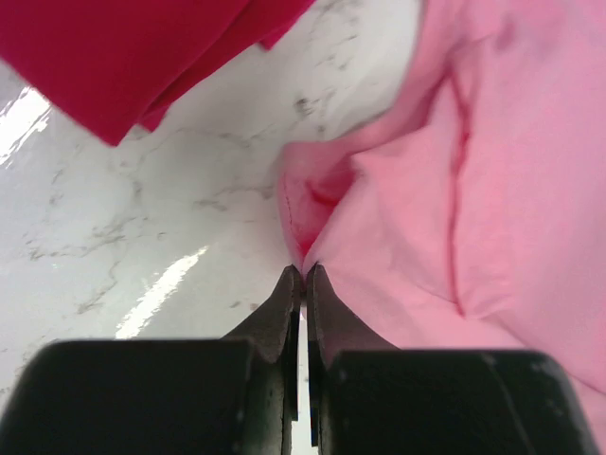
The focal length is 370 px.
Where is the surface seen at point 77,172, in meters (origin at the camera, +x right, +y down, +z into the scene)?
(-0.096, -0.023, 0.153)

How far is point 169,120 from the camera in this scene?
16.4 centimetres

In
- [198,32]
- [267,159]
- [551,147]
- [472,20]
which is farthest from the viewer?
[551,147]

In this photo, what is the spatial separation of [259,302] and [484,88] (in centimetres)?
18.8

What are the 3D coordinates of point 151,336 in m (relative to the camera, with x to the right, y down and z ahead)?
(-0.079, 0.054, 0.185)

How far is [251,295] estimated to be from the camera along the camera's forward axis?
205 mm

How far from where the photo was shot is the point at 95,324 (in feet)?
0.563

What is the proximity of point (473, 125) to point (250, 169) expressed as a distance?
0.478ft

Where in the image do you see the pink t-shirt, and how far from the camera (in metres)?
(492, 190), 0.257 metres

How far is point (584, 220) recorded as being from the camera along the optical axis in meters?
0.320

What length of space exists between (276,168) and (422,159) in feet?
0.297

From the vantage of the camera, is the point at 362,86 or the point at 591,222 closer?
the point at 362,86

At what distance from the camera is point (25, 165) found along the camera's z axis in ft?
0.474

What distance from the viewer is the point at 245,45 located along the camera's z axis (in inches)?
5.21

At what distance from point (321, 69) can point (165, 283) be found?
0.438 feet

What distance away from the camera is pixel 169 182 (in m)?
0.171

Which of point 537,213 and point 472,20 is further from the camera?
point 537,213

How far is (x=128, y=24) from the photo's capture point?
0.103 meters
